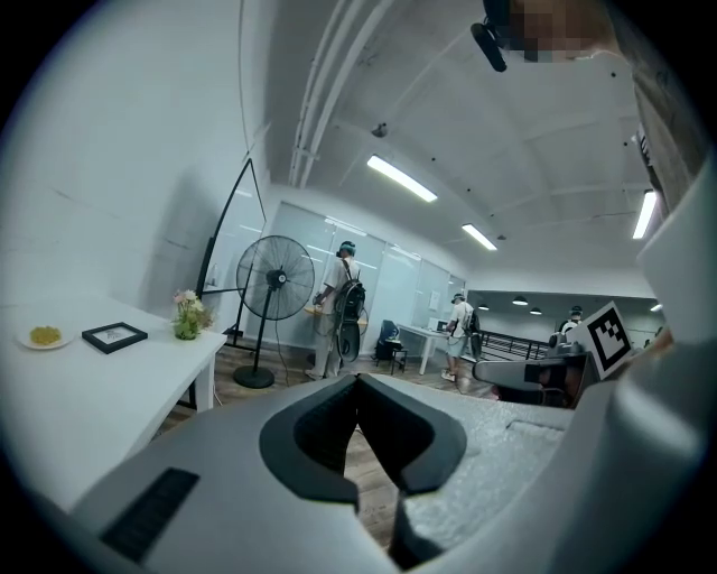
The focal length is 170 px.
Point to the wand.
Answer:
no wand in this image
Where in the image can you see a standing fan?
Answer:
(276, 280)
